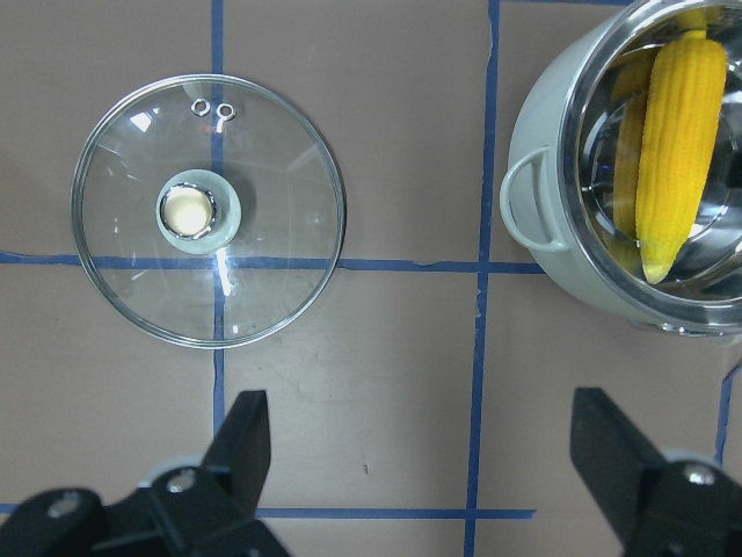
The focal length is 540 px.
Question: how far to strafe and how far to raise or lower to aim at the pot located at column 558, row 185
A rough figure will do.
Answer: Right by 100 mm, then up by 56 mm

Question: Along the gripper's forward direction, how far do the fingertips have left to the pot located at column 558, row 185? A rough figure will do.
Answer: Approximately 215 mm

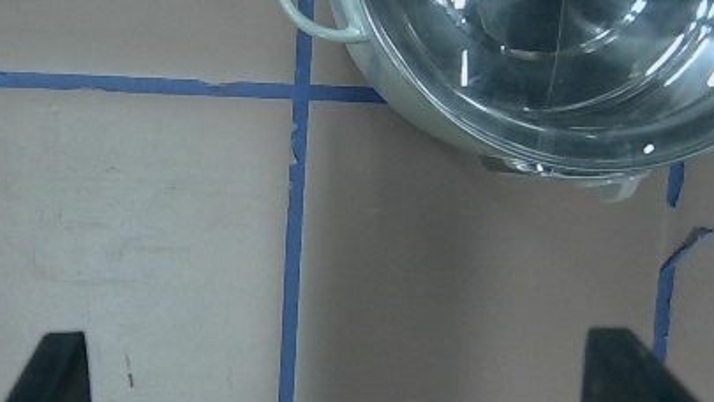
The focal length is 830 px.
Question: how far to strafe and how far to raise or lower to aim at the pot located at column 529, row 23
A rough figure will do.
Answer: Right by 125 mm, then up by 46 mm

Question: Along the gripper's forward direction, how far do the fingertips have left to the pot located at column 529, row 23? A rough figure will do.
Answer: Approximately 328 mm

